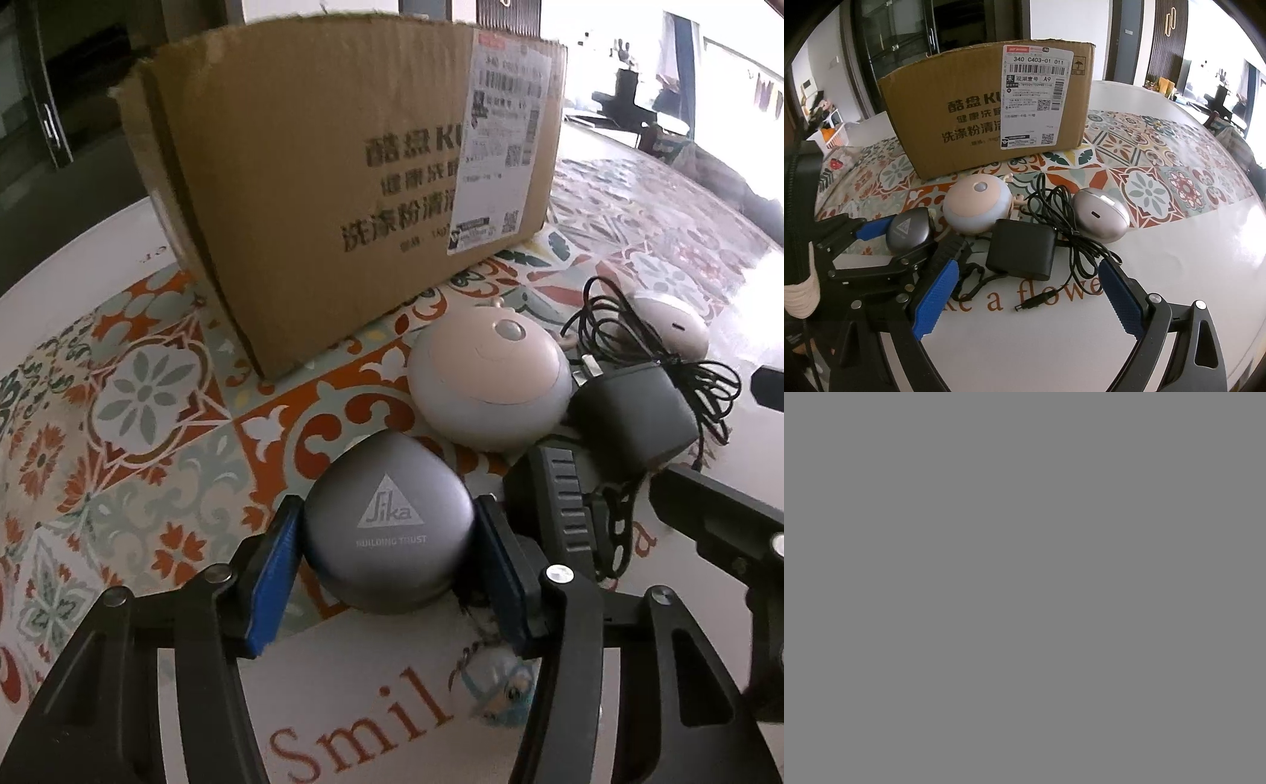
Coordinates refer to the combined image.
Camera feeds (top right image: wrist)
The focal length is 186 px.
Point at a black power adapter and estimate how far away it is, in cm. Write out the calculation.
Location: (1022, 250)
Edges: (990, 244), (1054, 255)
Apparent span = √((1054 - 990)² + (255 - 244)²) = 65 px
Actual span ≈ 5.2 cm
Distance = focal length × actual span / apparent span = 186 × 5.2 / 65 = 14.9 cm
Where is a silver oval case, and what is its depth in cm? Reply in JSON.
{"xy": [1100, 215], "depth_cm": 15.8}
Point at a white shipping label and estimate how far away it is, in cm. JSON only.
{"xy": [1037, 96], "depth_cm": 17.8}
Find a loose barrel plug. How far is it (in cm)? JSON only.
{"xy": [1028, 301], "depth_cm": 13.8}
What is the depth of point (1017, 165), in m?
0.242
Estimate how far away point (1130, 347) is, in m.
0.109
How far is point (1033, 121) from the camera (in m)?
0.202
